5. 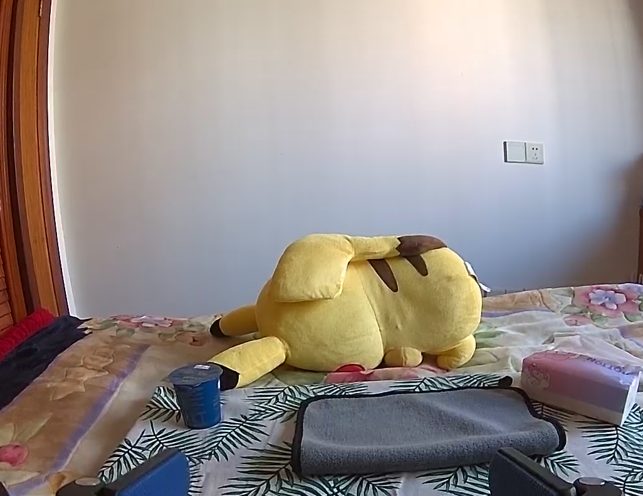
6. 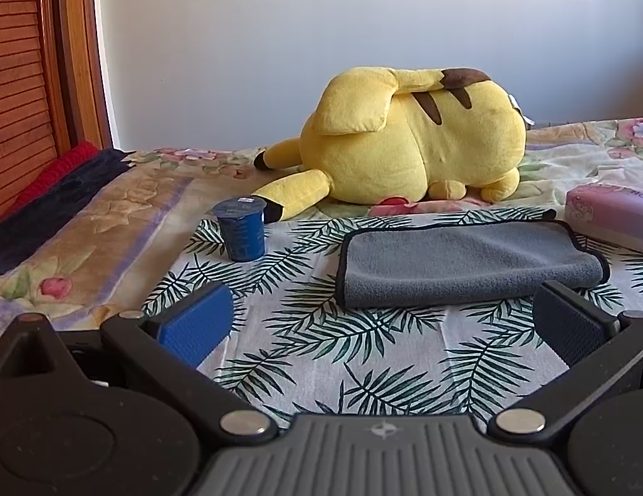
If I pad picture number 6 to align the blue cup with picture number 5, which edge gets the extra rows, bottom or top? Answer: top
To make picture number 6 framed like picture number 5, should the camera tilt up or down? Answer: up
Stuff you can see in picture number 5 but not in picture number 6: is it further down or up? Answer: up
